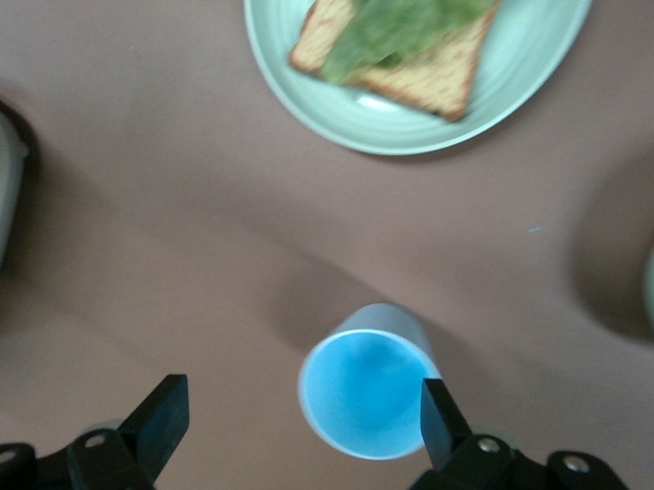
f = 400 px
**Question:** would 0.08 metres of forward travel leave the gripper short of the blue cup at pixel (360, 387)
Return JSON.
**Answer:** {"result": true}

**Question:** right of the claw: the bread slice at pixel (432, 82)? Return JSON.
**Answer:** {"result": true}

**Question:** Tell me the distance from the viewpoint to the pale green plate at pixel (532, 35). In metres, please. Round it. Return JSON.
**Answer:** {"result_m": 0.23}

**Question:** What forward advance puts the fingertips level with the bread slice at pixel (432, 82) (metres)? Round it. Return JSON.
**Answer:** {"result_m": 0.08}

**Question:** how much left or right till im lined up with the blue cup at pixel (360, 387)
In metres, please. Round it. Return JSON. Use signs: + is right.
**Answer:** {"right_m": 0.03}

